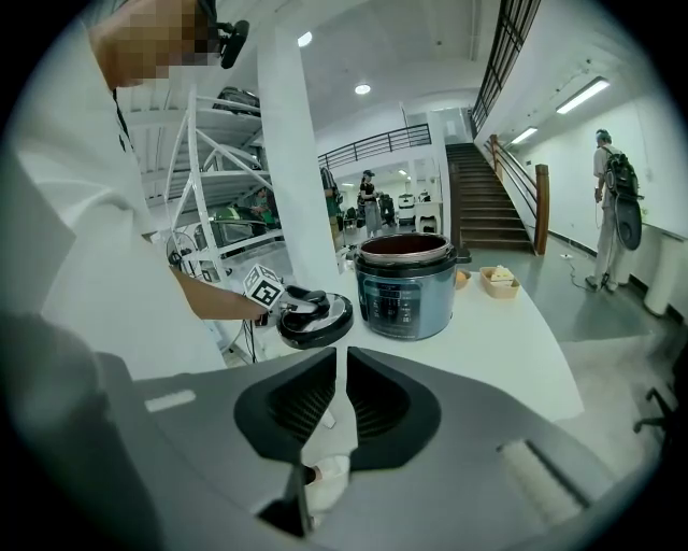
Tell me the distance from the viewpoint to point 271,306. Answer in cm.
around 37.3 centimetres
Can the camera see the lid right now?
yes
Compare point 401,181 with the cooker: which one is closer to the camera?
the cooker
